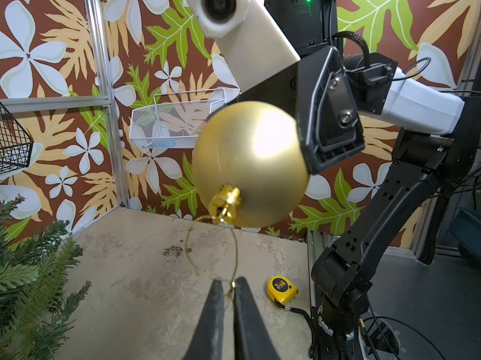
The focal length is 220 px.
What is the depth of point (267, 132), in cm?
8.7
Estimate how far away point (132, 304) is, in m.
0.474
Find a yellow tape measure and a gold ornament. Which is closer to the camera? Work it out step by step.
Yellow tape measure: at (280, 288), depth ≈ 48.4 cm
Gold ornament: at (251, 163), depth ≈ 8.4 cm
Comparison: 8.4 < 48.4
Answer: gold ornament
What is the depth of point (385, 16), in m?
0.496
